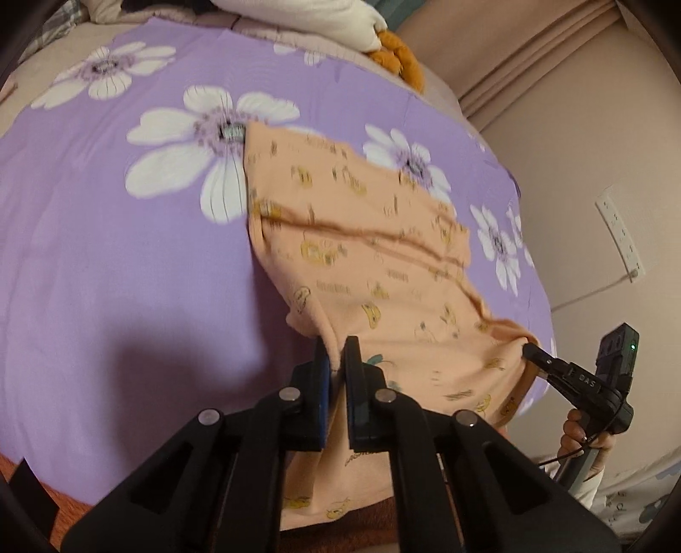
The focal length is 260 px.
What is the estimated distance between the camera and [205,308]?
0.527ft

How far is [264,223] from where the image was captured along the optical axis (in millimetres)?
211

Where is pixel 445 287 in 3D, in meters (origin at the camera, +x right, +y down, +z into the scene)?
(0.138, 0.012, 0.328)

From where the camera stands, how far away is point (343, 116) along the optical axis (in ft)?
1.315

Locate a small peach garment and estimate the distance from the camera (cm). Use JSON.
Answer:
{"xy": [362, 255], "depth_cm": 26.3}

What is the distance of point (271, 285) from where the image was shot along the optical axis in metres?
0.198

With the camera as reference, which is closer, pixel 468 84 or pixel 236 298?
pixel 236 298

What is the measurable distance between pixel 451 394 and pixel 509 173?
972mm

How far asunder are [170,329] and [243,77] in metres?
0.394

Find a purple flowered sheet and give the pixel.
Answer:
[107,264]

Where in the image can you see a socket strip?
(622, 234)

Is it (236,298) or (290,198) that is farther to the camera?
(290,198)

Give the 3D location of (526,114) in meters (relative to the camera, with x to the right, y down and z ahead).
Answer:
(1.153, -1.023, 1.078)

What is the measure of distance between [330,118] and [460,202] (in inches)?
12.96

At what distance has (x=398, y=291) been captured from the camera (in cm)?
27.0

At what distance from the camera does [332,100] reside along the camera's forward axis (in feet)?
1.357

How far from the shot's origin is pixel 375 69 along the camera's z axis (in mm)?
498

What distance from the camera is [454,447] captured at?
60 mm

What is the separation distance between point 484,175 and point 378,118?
0.418 meters

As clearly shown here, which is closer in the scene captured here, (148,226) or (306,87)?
(148,226)
